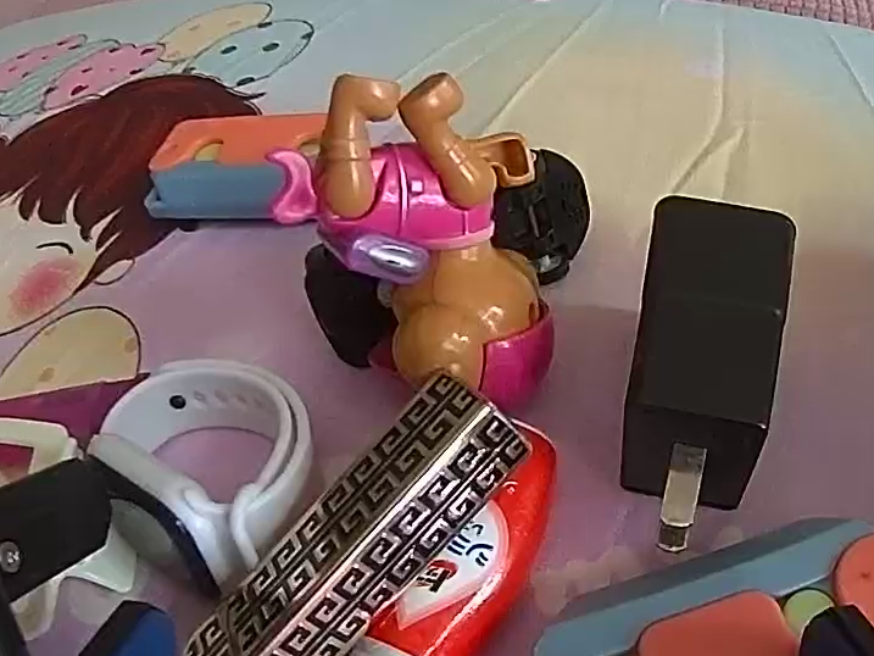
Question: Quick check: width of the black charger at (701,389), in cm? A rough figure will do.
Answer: About 3 cm, judging by the image.

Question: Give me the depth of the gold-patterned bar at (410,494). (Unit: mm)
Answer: It's roughly 124 mm from the lens.

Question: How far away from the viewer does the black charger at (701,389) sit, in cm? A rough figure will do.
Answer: 13 cm, roughly.

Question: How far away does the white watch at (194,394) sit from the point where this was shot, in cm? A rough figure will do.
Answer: Depth: 17 cm.

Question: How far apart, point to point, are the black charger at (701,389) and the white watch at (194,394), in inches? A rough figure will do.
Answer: Somewhere around 5 in.

